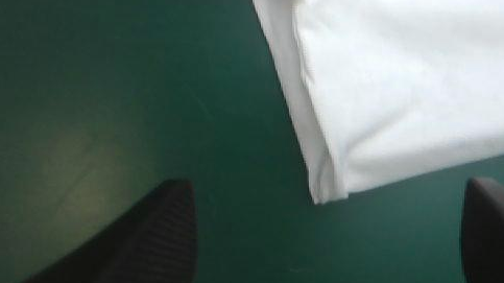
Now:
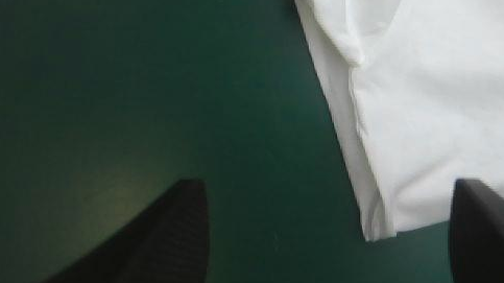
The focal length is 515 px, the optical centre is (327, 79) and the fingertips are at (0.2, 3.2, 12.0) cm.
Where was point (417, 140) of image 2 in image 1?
[372, 90]
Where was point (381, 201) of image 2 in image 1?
[331, 160]
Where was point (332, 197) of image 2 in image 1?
[275, 155]
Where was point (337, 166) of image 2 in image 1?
[281, 119]
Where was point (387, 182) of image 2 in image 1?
[337, 138]
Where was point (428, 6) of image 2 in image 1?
out of view
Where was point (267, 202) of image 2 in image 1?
[201, 160]
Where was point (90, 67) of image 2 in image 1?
out of view
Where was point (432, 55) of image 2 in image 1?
out of view
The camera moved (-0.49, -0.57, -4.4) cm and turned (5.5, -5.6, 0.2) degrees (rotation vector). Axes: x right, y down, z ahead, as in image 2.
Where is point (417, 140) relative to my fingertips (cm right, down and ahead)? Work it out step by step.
Same point in image 1: (372, 90)
Lens distortion: small
With the camera's turn undone = (372, 90) rotated by (-5.5, 5.6, -0.2) degrees = (424, 140)
Parallax in x = 424 - 417 = 7 px, too small to triangulate
Depth by eye ≈ 28.4 cm
Right of the camera = (x - centre x) · depth / focal length = (417 - 327) · 28.4 / 515 = 5.0 cm
Down from the camera = (y - centre y) · depth / focal length = (140 - 79) · 28.4 / 515 = 3.4 cm
Offset = (right, down, depth) - fingertips = (5.0, 3.4, 28.4) - (0.2, 3.2, 12.0) = (4.8, 0.2, 16.4) cm
Between the fingers? no
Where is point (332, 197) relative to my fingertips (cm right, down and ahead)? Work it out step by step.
Same point in image 1: (275, 155)
Lens distortion: small
With the camera's turn undone = (275, 155) rotated by (-5.5, 5.6, -0.2) degrees = (325, 206)
Parallax in y = 206 - 197 = 9 px, too small to triangulate
Depth by eye ≈ 28.3 cm
Right of the camera = (x - centre x) · depth / focal length = (332 - 327) · 28.3 / 515 = 0.3 cm
Down from the camera = (y - centre y) · depth / focal length = (197 - 79) · 28.3 / 515 = 6.5 cm
Offset = (right, down, depth) - fingertips = (0.3, 6.5, 28.3) - (0.2, 3.2, 12.0) = (0.1, 3.3, 16.3) cm
Between the fingers? no
